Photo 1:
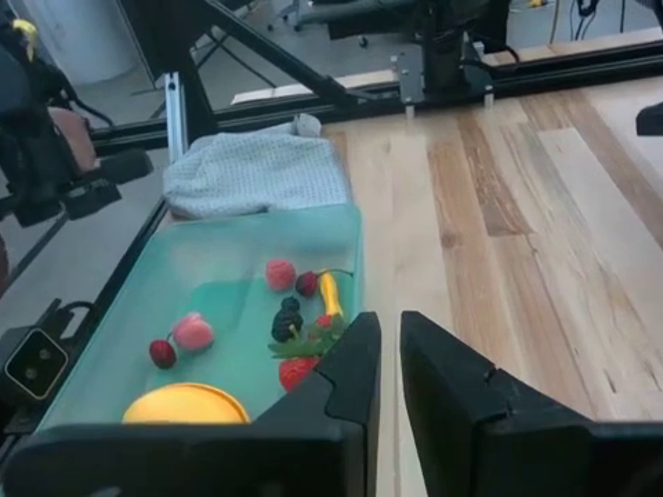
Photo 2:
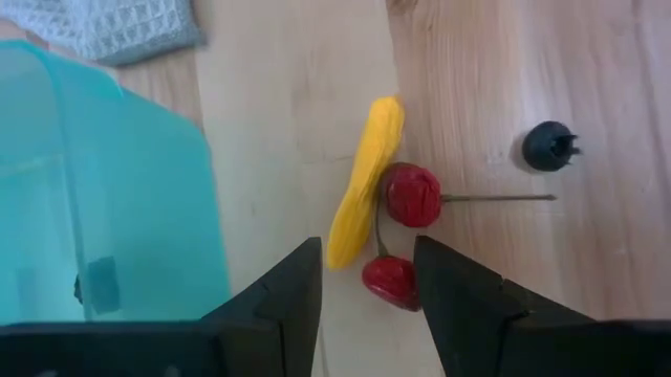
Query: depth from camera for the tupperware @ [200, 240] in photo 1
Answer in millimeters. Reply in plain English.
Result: From the lens, the tupperware @ [200, 240] in photo 1 is about 416 millimetres away.
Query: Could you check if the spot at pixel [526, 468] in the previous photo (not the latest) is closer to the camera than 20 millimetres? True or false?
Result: false
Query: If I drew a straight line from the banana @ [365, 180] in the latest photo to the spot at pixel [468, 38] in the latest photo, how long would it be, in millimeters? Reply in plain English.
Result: From the banana @ [365, 180] in the latest photo to the spot at pixel [468, 38] in the latest photo it is 62 millimetres.
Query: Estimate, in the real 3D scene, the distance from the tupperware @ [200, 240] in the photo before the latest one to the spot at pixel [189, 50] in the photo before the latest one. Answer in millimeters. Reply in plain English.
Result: The 3D distance between the tupperware @ [200, 240] in the photo before the latest one and the spot at pixel [189, 50] in the photo before the latest one comes to 334 millimetres.
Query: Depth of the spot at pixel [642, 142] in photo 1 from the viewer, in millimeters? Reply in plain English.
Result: The spot at pixel [642, 142] in photo 1 appears at a camera distance of 474 millimetres.
